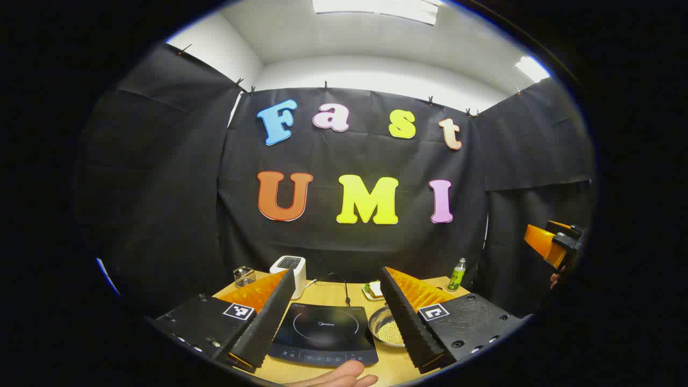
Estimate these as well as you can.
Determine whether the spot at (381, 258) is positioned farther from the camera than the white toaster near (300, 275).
yes
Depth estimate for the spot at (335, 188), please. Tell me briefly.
Close to 92.6 cm.
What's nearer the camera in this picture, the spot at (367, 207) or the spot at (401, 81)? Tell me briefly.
The spot at (367, 207), by the look of it.
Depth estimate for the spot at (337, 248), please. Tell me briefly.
About 88.0 cm from the camera.
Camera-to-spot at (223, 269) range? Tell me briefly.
That's 72.6 cm.
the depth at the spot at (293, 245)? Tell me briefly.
Estimated at 85.4 cm.
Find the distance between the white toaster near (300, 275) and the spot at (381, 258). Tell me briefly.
Estimated: 46.9 cm.
